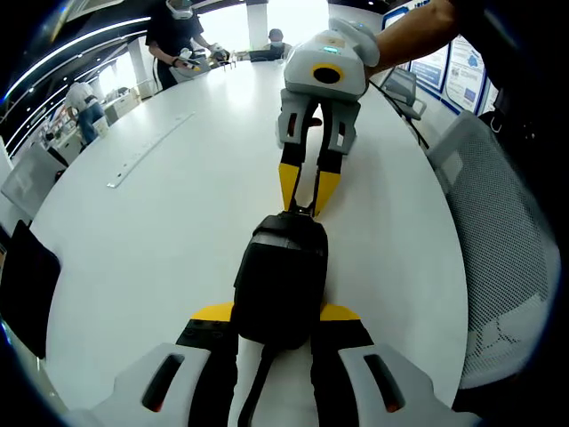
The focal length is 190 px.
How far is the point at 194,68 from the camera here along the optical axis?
3.016 feet

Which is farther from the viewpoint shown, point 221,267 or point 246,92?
point 246,92

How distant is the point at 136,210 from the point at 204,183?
0.116 m

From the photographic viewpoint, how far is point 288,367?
11.5 centimetres

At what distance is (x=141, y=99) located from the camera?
3405 millimetres

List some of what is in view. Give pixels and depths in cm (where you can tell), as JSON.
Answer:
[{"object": "mesh chair", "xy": [507, 232]}, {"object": "case", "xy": [279, 279], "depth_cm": 8.2}]

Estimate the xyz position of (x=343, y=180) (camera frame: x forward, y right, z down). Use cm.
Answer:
(24.3, 8.6, -4.9)

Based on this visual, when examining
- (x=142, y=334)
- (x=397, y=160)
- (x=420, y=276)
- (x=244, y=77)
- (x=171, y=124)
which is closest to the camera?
(x=142, y=334)

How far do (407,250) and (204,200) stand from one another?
254mm

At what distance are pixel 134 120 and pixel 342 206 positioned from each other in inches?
31.43

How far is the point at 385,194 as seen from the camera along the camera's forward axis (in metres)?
0.229

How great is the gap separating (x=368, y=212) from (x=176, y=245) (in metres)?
0.227

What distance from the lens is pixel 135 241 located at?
18.6 centimetres

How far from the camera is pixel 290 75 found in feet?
0.424

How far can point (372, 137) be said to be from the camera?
32.5cm

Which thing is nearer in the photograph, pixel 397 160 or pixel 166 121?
pixel 397 160

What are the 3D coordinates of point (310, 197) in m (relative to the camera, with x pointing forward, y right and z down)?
(0.225, 0.036, -0.022)

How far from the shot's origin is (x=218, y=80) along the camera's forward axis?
72.3cm
